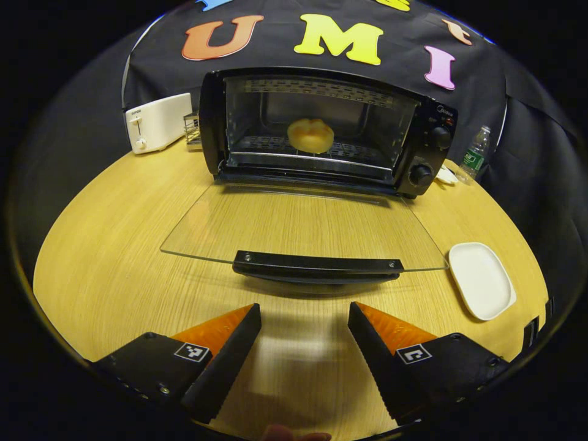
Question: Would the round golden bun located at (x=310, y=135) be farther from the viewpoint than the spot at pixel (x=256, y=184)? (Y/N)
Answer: N

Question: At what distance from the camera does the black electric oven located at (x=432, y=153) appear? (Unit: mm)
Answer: Roughly 200 mm.

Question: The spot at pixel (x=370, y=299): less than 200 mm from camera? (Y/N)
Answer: Y

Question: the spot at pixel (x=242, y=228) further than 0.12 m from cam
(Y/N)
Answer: Y

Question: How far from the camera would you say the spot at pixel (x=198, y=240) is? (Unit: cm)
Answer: Estimated at 19.7 cm.

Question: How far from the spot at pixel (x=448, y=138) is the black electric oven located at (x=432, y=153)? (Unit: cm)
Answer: 3.7 cm

